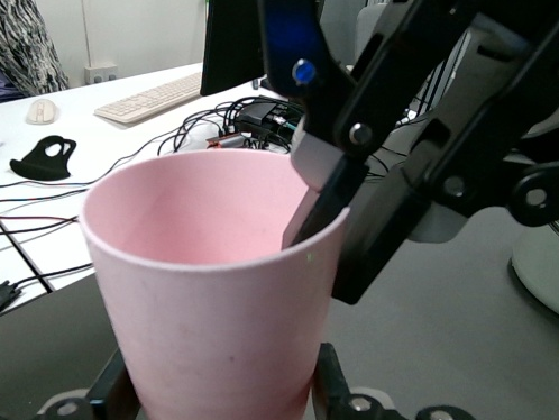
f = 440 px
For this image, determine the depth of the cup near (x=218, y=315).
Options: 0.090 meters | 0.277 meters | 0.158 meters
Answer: 0.090 meters
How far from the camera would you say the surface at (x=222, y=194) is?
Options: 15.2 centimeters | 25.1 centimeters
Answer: 15.2 centimeters
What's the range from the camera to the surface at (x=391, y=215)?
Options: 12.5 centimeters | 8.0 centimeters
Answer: 12.5 centimeters
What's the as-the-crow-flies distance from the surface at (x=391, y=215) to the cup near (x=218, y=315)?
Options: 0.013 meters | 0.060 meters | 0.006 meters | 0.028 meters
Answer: 0.060 meters
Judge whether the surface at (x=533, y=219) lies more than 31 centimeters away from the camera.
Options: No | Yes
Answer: No
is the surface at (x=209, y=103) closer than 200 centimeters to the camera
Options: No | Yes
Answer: Yes
